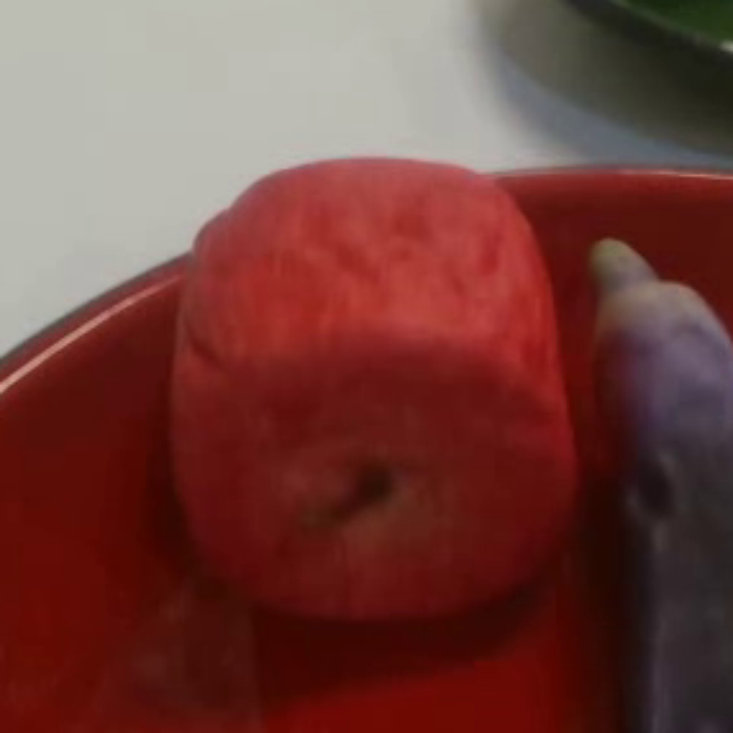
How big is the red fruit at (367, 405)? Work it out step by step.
Physical span: about 7.4 cm
Edges: (337, 163), (394, 616)
Span in the image = sqrt((394 - 337)^2 + (616 - 163)^2) = 457 px
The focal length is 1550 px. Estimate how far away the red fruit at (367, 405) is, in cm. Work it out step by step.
Distance = focal length * physical span / span in the image = 1550 * 7.4 / 457 = 25.1 cm
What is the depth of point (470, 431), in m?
0.234
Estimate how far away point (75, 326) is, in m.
0.275
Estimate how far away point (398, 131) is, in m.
0.383
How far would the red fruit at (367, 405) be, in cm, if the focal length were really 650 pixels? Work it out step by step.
Distance = focal length * physical span / span in the image = 650 * 7.4 / 457 = 10.5 cm
